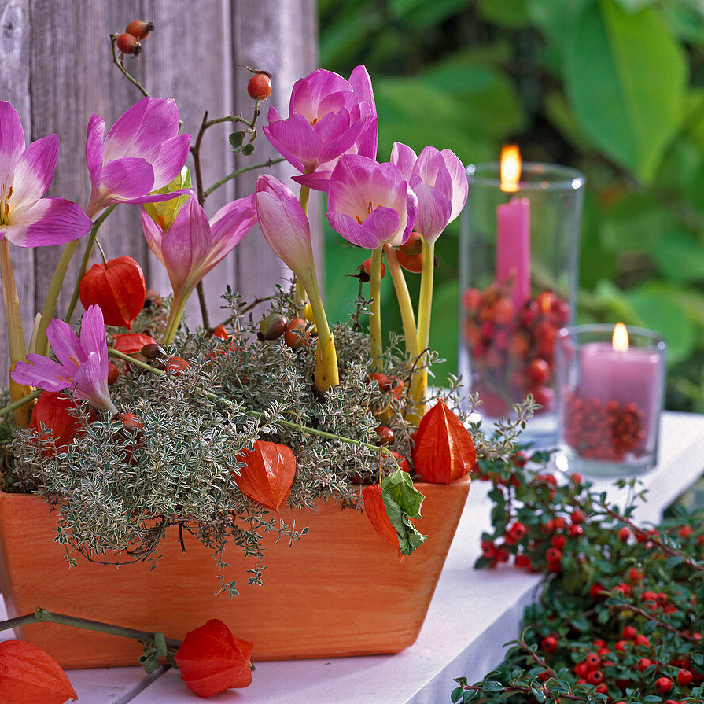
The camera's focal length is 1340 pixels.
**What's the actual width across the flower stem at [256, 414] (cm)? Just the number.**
0.3

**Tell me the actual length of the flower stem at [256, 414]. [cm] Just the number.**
16.7

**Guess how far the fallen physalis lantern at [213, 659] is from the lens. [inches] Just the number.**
29.8

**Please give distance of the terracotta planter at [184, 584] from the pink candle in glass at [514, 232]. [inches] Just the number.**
20.8

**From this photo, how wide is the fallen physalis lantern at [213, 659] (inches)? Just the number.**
1.7

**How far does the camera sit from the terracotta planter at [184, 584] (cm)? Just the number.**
78.8

